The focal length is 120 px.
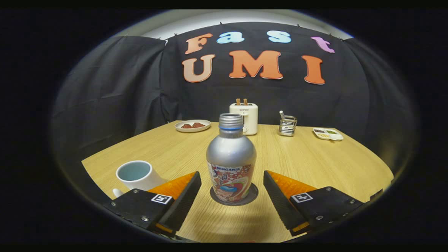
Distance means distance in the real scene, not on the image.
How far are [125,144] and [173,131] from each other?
1.061 feet

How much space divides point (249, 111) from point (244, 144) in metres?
0.445

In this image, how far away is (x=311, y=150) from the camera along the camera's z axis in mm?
386

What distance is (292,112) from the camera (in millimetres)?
784

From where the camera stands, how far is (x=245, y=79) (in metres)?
0.840

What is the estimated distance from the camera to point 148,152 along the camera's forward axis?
416 millimetres

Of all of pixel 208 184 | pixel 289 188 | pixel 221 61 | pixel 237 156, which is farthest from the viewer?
pixel 221 61

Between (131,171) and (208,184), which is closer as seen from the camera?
(131,171)

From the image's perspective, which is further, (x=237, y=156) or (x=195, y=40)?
(x=195, y=40)

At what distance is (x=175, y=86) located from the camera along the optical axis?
41.47 inches

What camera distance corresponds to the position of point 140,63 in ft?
2.645

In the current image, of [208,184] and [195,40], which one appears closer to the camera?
[208,184]

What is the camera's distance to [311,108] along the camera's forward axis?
0.717 meters

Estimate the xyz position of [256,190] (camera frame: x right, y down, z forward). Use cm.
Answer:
(6.9, 15.9, 22.2)

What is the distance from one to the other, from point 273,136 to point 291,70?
0.589m

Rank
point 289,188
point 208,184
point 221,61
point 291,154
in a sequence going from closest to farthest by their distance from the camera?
point 289,188 → point 208,184 → point 291,154 → point 221,61

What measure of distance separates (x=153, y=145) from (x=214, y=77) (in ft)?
2.430

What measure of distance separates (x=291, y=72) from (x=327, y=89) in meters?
0.320

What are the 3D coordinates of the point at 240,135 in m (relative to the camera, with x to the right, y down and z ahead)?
(0.022, 0.014, 0.161)

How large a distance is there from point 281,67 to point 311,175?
823mm

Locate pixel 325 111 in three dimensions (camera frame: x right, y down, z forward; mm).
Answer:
(761, -131, 675)

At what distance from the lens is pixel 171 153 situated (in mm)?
417

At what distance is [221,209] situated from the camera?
17.6 centimetres
